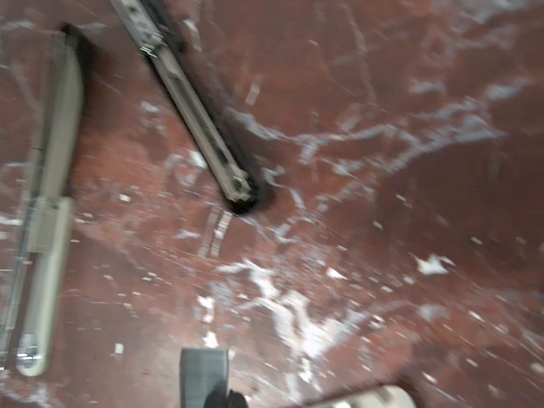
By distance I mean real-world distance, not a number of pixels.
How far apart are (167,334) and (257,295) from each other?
0.252 feet

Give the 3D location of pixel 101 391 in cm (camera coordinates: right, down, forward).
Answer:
(-13.9, 14.3, 24.2)

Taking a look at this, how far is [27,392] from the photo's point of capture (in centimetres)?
26.5

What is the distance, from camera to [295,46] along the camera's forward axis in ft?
0.751

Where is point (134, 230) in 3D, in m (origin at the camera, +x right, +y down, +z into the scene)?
(-0.112, 0.020, 0.251)

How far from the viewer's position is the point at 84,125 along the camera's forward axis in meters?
0.281

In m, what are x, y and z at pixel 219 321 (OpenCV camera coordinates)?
(-0.038, 0.076, 0.221)

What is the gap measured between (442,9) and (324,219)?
0.127 metres

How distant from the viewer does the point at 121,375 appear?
0.238 meters

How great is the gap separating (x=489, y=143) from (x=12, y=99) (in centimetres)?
41.1

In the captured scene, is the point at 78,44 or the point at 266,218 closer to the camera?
the point at 266,218

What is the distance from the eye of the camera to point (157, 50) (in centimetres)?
23.4

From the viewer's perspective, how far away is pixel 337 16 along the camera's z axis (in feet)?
0.733

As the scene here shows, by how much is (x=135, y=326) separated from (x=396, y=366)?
0.181 metres

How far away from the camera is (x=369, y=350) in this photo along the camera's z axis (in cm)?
19.4

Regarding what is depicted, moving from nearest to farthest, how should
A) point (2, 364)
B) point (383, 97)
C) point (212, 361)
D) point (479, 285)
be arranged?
1. point (212, 361)
2. point (479, 285)
3. point (383, 97)
4. point (2, 364)

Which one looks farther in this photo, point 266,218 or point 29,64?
point 29,64

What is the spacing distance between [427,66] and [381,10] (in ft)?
0.144

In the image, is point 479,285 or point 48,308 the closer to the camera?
point 479,285

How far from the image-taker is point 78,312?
0.258 meters

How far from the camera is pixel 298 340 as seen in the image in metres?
0.206

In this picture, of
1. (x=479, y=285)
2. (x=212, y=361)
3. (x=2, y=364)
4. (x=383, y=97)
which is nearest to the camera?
(x=212, y=361)

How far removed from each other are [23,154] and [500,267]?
0.390 meters
